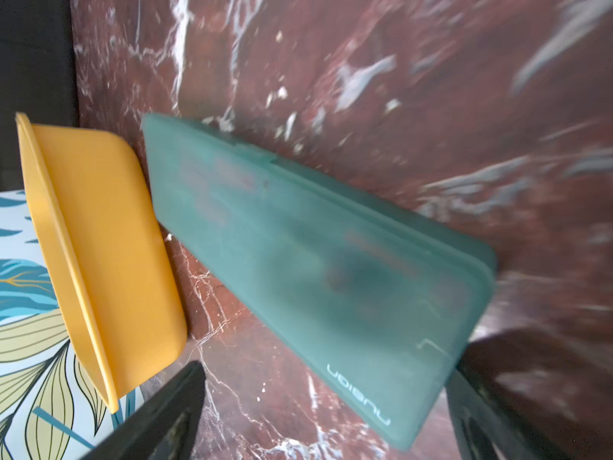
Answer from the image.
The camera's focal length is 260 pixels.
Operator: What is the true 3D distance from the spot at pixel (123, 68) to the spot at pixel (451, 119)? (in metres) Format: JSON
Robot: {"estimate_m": 0.290}
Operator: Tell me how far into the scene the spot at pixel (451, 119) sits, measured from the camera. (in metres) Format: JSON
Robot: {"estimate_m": 0.077}
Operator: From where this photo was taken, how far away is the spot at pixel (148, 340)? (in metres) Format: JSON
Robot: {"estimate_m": 0.233}
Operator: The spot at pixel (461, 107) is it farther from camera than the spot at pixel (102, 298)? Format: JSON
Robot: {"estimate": false}
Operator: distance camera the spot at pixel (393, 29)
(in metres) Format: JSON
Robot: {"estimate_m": 0.083}
